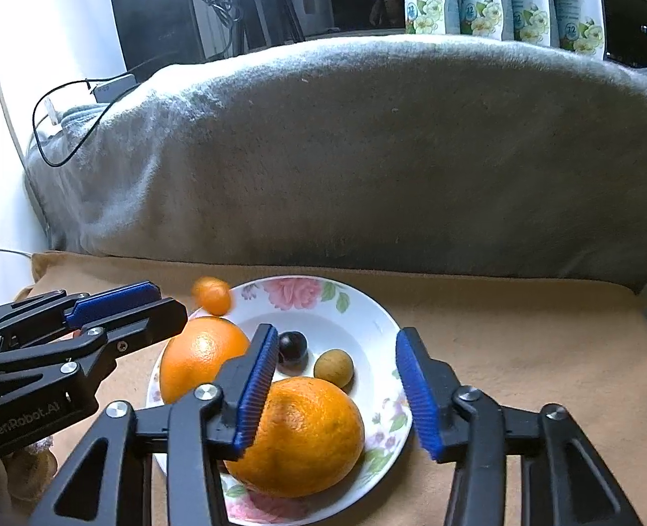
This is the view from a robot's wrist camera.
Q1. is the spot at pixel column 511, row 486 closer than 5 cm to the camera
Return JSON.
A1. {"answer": false}

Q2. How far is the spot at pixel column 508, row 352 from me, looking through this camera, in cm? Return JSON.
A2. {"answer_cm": 18.0}

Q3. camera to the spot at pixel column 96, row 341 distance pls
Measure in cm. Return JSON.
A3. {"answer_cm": 9.5}

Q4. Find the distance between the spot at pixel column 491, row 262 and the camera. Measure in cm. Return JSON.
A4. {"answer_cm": 21.2}

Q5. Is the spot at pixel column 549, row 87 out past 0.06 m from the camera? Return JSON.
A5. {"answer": true}

